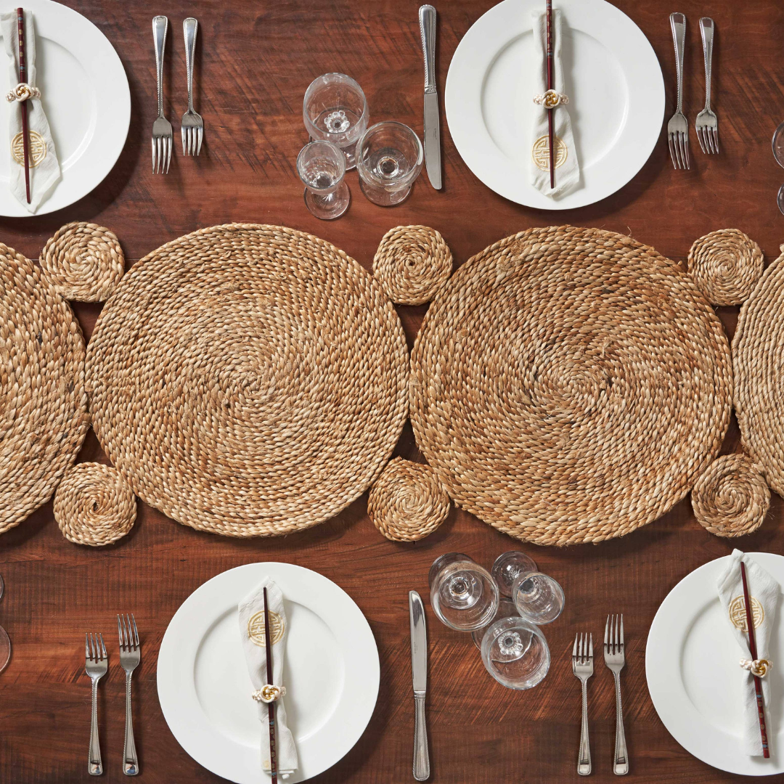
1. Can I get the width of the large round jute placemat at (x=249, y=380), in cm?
The large round jute placemat at (x=249, y=380) has a width of 39.5 centimeters.
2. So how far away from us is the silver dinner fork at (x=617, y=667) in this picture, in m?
The camera is separated from the silver dinner fork at (x=617, y=667) by 1.212 meters.
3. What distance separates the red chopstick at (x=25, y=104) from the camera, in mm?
The range from the camera to the red chopstick at (x=25, y=104) is 1173 millimeters.
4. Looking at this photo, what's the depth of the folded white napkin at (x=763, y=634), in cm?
The range from the camera to the folded white napkin at (x=763, y=634) is 119.8 centimeters.
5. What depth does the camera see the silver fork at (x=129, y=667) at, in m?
Relative to the camera, the silver fork at (x=129, y=667) sits at a depth of 1.196 meters.
